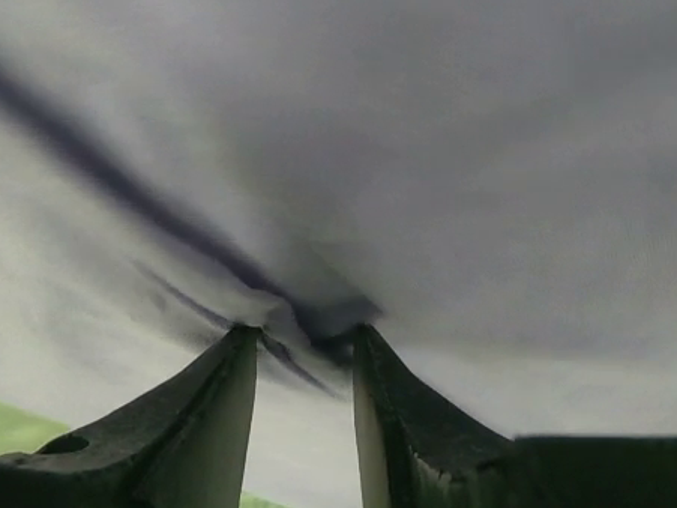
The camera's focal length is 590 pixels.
Camera-to-spot at (x=243, y=116) range, in mm?
=> 97 mm.
Is the spot at (x=604, y=63) or the spot at (x=48, y=175) the nearer one?
=> I'd say the spot at (x=604, y=63).
Which one's nearer, the spot at (x=415, y=53) or the spot at (x=140, y=208)?
=> Pretty sure it's the spot at (x=415, y=53).
